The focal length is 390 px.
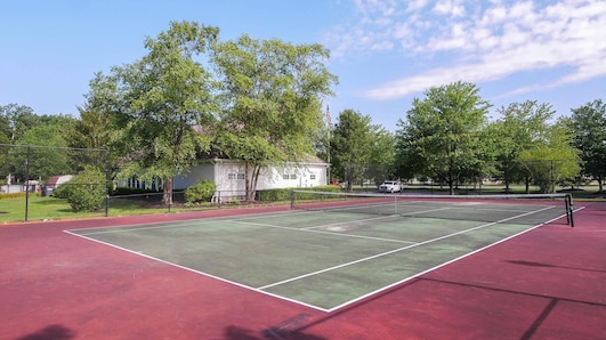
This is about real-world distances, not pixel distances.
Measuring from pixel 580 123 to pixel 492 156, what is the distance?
21639 millimetres

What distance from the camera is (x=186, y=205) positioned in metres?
26.3

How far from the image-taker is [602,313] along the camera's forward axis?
6205 millimetres

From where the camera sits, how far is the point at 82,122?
115 feet

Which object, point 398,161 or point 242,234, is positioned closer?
point 242,234

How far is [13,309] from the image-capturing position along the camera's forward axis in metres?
6.07

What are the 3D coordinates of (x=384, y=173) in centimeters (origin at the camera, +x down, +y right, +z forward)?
(47, 1008, 4948)

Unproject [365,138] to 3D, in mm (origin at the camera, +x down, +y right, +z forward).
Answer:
(-4050, 7983, 50425)

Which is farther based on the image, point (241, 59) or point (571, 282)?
point (241, 59)

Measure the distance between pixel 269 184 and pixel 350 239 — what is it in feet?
78.3

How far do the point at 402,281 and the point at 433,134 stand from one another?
3626 centimetres

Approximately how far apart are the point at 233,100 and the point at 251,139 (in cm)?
383

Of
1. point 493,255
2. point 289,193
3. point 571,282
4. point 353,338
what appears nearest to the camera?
point 353,338

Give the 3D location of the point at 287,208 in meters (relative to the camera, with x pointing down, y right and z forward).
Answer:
(2.59, -1.12, 26.76)

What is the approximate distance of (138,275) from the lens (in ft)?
27.3

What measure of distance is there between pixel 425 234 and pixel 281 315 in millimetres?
9562

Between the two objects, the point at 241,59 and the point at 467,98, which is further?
the point at 467,98

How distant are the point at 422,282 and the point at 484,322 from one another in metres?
2.12

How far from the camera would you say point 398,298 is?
271 inches

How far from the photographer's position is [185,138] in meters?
27.0

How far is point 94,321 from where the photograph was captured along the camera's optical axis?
566cm

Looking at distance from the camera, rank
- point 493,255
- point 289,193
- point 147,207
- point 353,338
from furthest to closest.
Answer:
point 289,193 > point 147,207 > point 493,255 > point 353,338

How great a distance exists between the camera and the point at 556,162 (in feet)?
116
